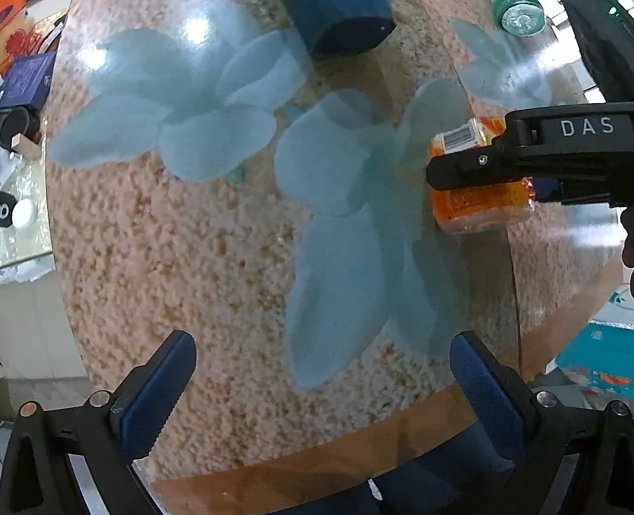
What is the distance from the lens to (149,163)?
0.153m

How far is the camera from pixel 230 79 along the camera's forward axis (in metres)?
0.164

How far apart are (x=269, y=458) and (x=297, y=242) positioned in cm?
14.6

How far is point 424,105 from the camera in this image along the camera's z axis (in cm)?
19.8

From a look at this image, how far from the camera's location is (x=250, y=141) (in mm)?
168

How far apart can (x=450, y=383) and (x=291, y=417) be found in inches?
4.79

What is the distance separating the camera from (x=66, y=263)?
139mm

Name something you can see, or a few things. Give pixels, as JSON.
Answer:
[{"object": "glossy speckled glass-topped table", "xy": [194, 28]}]

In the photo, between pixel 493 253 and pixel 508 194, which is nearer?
pixel 508 194

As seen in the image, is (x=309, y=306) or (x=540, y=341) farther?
(x=540, y=341)

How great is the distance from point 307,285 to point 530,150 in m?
0.135

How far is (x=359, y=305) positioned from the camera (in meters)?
0.185

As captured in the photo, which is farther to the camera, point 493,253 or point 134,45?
point 493,253

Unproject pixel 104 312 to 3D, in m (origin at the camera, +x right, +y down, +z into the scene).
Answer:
(-0.126, 0.034, 0.146)

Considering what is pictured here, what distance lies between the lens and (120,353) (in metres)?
0.148

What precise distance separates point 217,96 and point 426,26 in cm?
19.8

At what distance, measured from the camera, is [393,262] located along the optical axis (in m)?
0.191

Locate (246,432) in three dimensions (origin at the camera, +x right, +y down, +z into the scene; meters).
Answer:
(-0.046, 0.112, 0.167)
